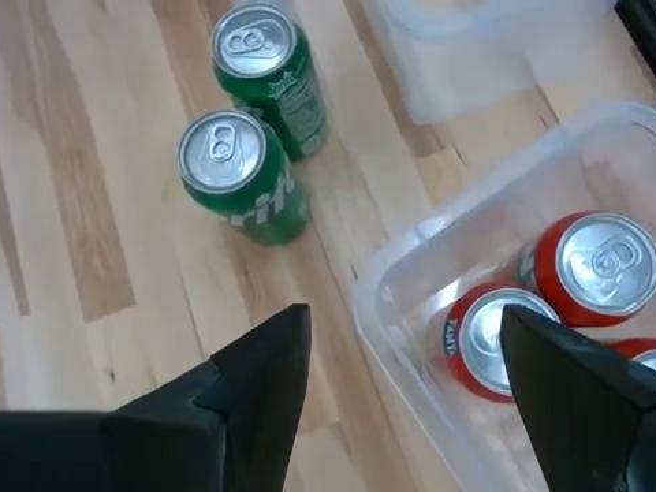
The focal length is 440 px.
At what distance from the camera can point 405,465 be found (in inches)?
12.78

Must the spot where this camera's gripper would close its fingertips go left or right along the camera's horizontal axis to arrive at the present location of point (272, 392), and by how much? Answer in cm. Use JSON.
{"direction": "left", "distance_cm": 2.9}

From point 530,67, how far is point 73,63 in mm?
434

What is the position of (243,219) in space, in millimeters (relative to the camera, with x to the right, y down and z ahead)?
(-54, -17, 291)

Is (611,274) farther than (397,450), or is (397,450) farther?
(397,450)

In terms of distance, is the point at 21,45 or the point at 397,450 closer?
the point at 397,450

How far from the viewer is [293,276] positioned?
370 millimetres

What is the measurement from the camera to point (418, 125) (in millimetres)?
384

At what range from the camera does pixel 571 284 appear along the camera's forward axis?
221 millimetres

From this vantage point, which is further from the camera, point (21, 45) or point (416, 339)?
point (21, 45)

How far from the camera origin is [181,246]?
390 millimetres

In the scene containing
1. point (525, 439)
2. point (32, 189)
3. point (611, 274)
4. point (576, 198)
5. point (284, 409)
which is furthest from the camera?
point (32, 189)

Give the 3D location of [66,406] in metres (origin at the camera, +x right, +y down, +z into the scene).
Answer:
(-0.212, 0.130, 0.372)

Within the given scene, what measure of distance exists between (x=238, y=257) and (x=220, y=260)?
0.051 feet

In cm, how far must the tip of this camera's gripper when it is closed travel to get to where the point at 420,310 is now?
24.9

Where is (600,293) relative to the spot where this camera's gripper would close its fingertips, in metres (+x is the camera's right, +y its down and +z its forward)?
(0.123, 0.005, 0.111)

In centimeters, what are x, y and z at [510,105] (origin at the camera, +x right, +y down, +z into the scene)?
(16.0, -12.3, 37.5)

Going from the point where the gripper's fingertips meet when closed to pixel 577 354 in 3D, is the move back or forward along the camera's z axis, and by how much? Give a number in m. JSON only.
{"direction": "back", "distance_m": 0.035}

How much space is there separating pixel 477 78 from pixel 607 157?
130 mm

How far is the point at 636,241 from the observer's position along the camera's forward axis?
0.728 feet

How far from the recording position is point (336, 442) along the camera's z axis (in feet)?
1.101

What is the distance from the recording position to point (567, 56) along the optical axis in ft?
1.236

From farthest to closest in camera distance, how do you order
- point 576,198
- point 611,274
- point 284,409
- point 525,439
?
point 576,198 → point 525,439 → point 611,274 → point 284,409

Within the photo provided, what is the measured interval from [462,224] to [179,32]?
0.328 m

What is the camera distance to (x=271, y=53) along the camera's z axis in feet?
0.910

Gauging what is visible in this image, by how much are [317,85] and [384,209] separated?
11.3 cm

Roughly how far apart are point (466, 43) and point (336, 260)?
0.761ft
